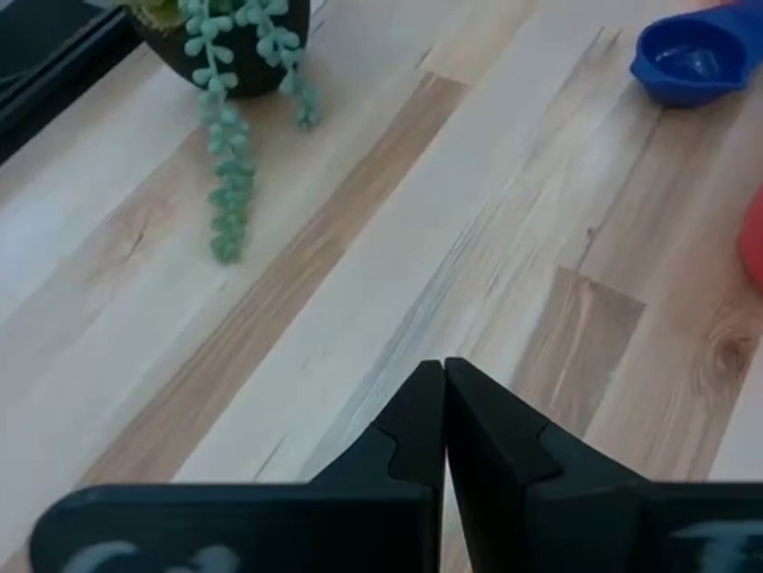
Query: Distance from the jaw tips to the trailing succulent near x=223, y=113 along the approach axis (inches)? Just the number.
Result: 7.5
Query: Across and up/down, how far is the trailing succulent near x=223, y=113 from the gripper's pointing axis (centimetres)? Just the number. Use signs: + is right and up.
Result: -10.1, 5.1
